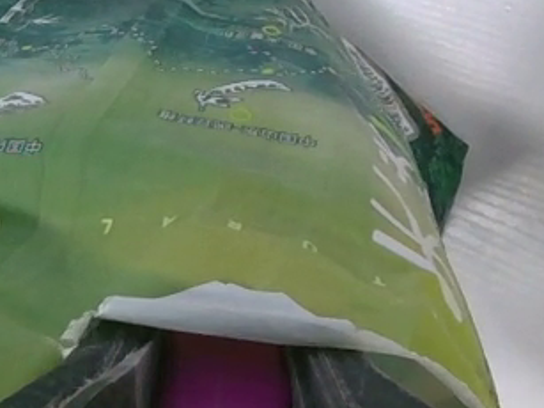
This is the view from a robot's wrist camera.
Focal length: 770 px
(1) Taking depth into account, what's the distance between the point at (185, 261) and the point at (263, 359) (centimeters)?
Solution: ~3 cm
(2) Which of the point at (263, 359) or the point at (498, 142) is the shorter distance from the camera?
Solution: the point at (263, 359)
(3) What depth would a depth sensor at the camera report for the point at (185, 261) (centimeters)?
Solution: ~14 cm
(4) Compare the depth of the point at (479, 112) and the point at (326, 272). Which is farther?
Solution: the point at (479, 112)
